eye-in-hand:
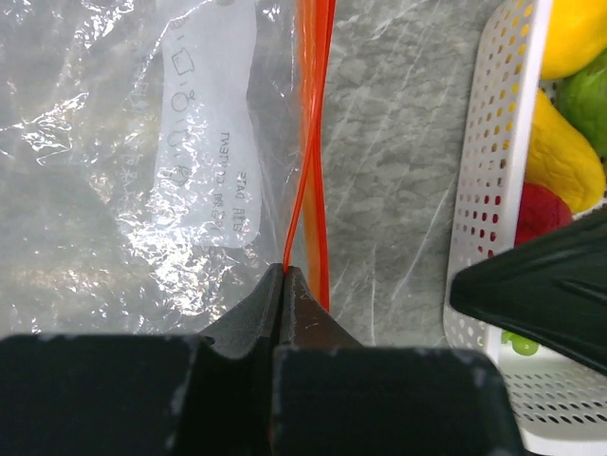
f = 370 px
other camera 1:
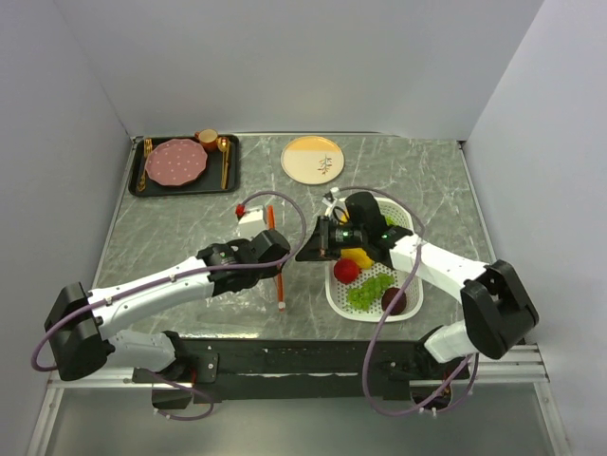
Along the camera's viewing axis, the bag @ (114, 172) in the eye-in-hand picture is 244 mm out.
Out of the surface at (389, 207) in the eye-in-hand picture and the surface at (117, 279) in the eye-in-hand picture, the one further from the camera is the surface at (389, 207) in the eye-in-hand picture.
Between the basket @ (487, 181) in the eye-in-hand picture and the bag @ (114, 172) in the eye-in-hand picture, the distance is 250 mm.
